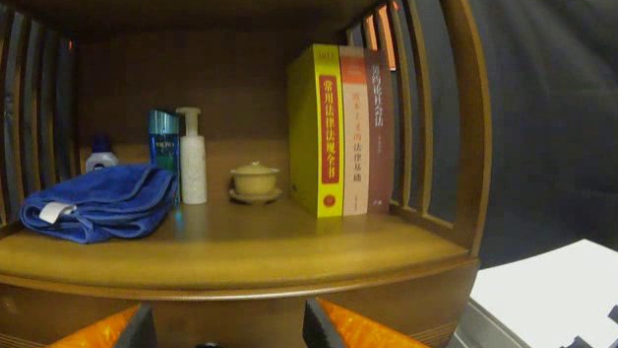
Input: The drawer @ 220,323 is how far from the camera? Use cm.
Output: It's 25.0 cm away.
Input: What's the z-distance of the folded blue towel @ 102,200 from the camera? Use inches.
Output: The depth is 13.3 in.
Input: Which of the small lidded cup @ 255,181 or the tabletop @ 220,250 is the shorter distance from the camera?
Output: The tabletop is nearer.
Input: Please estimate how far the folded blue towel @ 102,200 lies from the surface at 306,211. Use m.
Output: Estimated: 0.316 m.
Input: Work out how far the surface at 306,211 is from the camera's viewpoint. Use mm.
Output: The depth is 530 mm.
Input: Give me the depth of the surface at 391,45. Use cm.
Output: It's 52.0 cm away.
